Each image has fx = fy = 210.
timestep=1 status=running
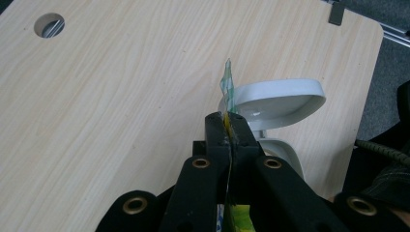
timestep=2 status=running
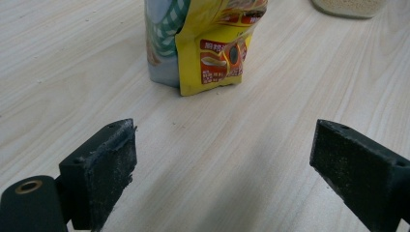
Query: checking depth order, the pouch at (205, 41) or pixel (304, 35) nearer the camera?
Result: The pouch at (205, 41)
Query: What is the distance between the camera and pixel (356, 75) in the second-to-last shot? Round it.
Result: Approx. 33 cm
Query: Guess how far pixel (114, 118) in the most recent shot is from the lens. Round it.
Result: Approx. 14 cm
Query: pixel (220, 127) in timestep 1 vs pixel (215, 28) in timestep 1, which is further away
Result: Pixel (215, 28) in timestep 1
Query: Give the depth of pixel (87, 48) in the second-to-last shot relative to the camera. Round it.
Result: Approx. 34 cm
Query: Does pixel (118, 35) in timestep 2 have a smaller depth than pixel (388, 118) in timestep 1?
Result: Yes
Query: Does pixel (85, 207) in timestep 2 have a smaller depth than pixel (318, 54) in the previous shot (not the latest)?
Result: Yes
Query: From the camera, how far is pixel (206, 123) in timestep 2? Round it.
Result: Approx. 14 cm
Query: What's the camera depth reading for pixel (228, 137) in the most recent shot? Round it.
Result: Approx. 14 cm
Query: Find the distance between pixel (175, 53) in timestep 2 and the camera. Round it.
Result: Approx. 12 cm
